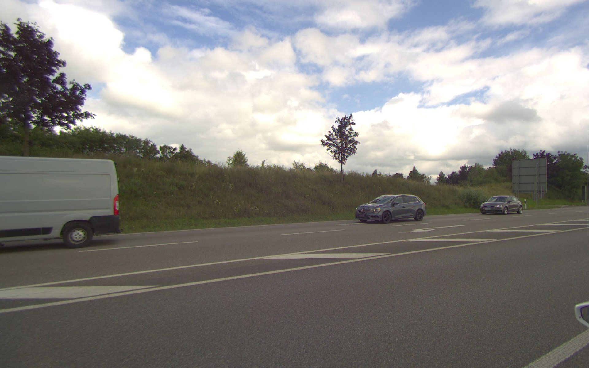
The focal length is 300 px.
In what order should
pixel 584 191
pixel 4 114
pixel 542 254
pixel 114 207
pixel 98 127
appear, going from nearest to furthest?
pixel 542 254
pixel 114 207
pixel 4 114
pixel 98 127
pixel 584 191

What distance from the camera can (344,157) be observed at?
26629 mm

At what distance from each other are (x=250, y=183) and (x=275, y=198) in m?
2.07

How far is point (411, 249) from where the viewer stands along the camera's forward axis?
742 cm

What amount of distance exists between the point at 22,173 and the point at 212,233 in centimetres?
545

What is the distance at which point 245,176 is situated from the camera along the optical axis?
21.4m

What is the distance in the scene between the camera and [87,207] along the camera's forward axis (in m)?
8.49

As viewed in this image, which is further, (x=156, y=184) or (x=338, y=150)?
(x=338, y=150)

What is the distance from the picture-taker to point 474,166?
56.9 meters

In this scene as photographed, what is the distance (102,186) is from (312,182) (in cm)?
1729

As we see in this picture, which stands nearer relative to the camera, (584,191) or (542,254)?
(542,254)

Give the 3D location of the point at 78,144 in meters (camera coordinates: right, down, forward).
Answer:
(-15.10, -2.75, 20.86)

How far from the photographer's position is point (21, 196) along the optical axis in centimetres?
776

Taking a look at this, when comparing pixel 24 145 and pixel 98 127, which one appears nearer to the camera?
pixel 24 145

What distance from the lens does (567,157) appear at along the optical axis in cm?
5916

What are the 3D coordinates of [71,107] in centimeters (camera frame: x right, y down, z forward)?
(-1264, -426, 1697)

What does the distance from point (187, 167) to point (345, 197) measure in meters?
11.7

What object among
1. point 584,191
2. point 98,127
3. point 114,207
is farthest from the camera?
point 584,191

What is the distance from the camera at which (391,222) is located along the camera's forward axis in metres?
14.3

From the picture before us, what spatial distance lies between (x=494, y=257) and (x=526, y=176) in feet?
138

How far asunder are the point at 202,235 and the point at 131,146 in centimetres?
1670

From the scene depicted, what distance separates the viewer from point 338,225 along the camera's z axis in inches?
527

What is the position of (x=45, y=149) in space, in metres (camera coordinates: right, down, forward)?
(-14.93, -2.12, 17.92)
